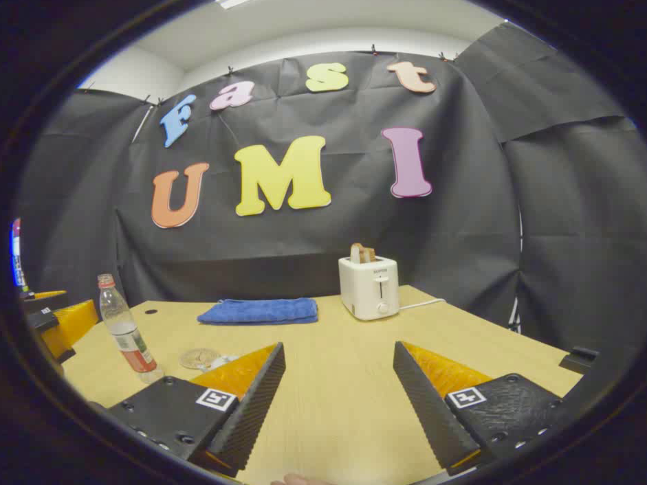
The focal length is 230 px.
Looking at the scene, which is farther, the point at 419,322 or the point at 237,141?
the point at 237,141

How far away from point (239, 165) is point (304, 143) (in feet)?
0.94

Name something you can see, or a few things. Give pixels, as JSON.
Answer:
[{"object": "bottle", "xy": [124, 329]}]

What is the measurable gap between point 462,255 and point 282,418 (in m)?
0.84

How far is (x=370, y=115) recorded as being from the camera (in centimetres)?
81.5

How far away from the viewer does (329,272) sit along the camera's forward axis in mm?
831

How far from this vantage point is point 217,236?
0.84 metres

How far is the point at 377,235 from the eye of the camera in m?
0.81

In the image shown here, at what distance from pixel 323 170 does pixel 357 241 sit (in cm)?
32.8

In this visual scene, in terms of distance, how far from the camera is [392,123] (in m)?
0.80

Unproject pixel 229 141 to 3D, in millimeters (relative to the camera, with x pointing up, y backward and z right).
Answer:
(531, -874, -423)

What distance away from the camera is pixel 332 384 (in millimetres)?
304

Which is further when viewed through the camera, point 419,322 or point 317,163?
point 317,163

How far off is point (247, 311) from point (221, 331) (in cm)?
11.6

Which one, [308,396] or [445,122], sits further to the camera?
[445,122]

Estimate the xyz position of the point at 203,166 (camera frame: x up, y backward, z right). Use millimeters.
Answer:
(396, -857, -533)

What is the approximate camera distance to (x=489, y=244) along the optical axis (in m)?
0.73

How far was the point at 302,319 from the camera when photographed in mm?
598
